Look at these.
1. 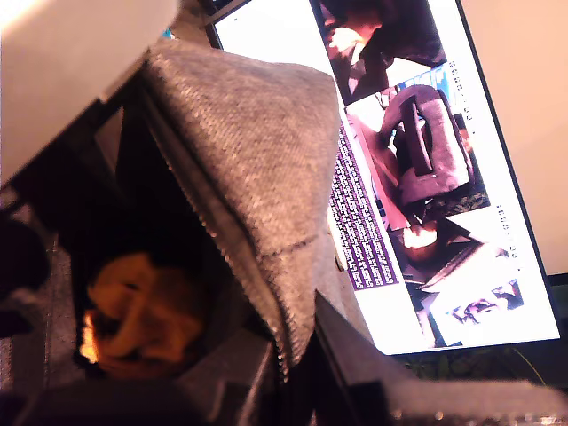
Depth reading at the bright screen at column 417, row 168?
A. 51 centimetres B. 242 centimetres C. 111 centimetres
A
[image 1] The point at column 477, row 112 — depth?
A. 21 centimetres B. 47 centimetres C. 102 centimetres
B
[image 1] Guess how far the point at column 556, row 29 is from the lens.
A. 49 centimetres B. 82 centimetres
A
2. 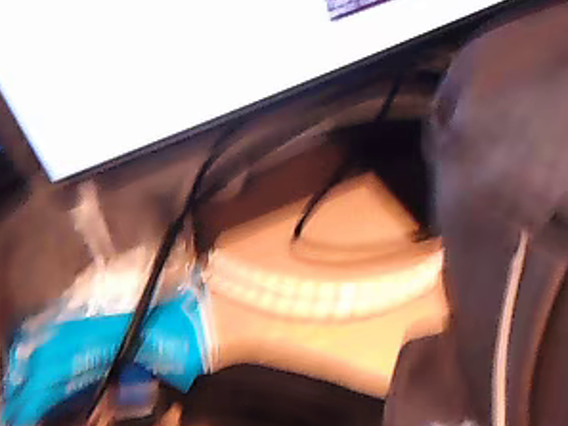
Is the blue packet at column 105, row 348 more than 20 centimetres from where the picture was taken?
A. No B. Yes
B
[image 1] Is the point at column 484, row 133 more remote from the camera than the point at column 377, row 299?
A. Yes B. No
B
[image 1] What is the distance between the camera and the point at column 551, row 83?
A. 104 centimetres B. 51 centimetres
B
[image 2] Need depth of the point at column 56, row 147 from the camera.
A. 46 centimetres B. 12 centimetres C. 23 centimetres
A
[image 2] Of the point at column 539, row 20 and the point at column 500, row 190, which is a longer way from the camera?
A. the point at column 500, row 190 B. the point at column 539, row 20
B
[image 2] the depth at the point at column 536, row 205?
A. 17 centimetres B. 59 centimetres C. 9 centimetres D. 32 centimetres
D
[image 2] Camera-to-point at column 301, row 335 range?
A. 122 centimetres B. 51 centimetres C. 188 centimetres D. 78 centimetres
B
